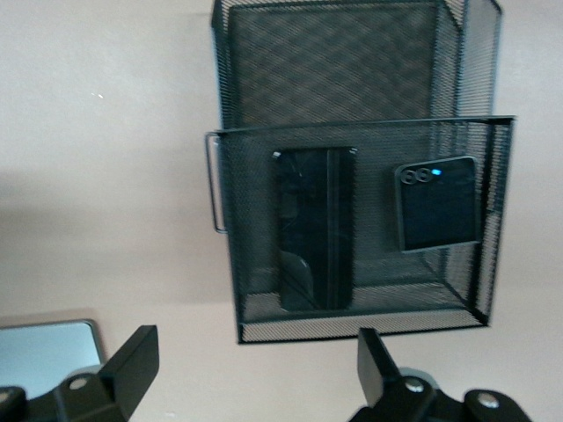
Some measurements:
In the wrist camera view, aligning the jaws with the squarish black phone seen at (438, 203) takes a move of 15.1 cm to the right and 5.1 cm up.
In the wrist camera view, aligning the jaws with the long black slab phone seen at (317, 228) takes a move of 4.3 cm to the right and 2.7 cm up.
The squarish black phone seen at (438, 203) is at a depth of 30.4 cm.
